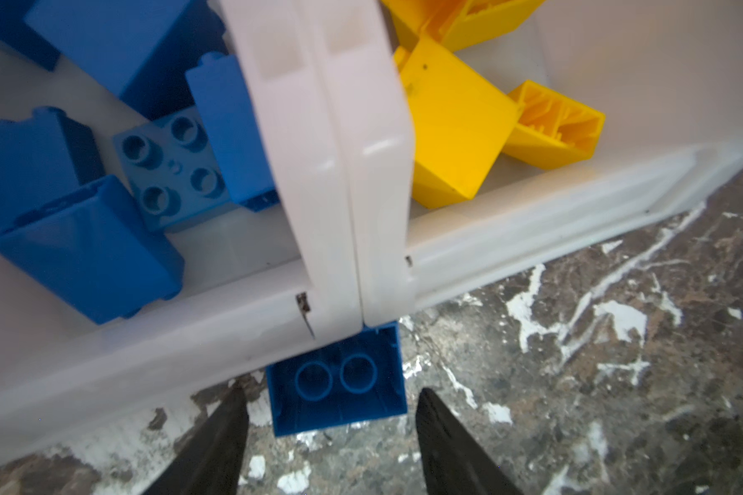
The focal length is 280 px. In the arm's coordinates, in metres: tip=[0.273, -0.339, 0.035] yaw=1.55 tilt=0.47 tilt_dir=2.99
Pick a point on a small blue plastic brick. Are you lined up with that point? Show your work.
Small blue plastic brick: at (342, 384)
Spot straight below the gripper: (326, 395)
Offset right in the image ≈ 0.006 m
Offset up in the image ≈ 0.003 m
Image right, in the arm's axes = (cos(yaw), sin(yaw)) = (cos(1.55), sin(1.55)) = (0.021, 1.000)
Image up, in the arm's axes = (-sin(yaw), cos(yaw)) = (-1.000, 0.021)
Move = offset right * image right + offset up * image up = 0.006 * (0.021, 1.000) + 0.003 * (-1.000, 0.021) = (-0.003, 0.006) m
Target = tip + move = (0.273, -0.339) + (-0.003, 0.006) = (0.270, -0.333) m
Distance to move = sqrt((-0.003)^2 + 0.006^2) = 0.007 m
Lined up (within 0.02 m)? 0.007 < 0.02, so yes
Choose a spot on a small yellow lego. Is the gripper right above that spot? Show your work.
Small yellow lego: at (554, 136)
Spot straight below the gripper: (326, 395)
Offset right in the image ≈ 0.079 m
Offset up in the image ≈ 0.086 m
Image right, in the arm's axes = (cos(yaw), sin(yaw)) = (cos(1.55), sin(1.55)) = (0.021, 1.000)
Image up, in the arm's axes = (-sin(yaw), cos(yaw)) = (-1.000, 0.021)
Move = offset right * image right + offset up * image up = 0.079 * (0.021, 1.000) + 0.086 * (-1.000, 0.021) = (-0.084, 0.081) m
Target = tip + move = (0.273, -0.339) + (-0.084, 0.081) = (0.189, -0.258) m
Distance to move = sqrt((-0.084)^2 + 0.081^2) = 0.117 m
Lined up (within 0.02 m)? 0.117 >= 0.02, so no
